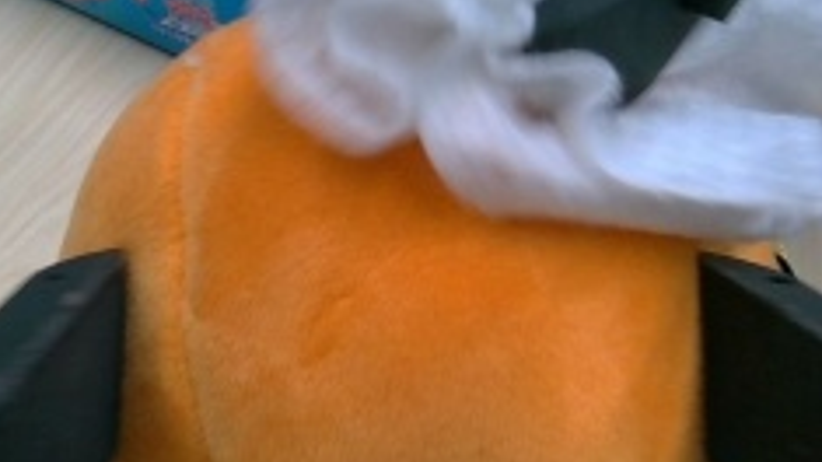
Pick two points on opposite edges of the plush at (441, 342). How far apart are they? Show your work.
True size ≈ 6.3 cm
Edges: (127, 342), (697, 342)
Size in the image = 697 - 127 = 570 px
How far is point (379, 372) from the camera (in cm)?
7.5
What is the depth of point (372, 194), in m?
0.08
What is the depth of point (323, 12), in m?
0.08
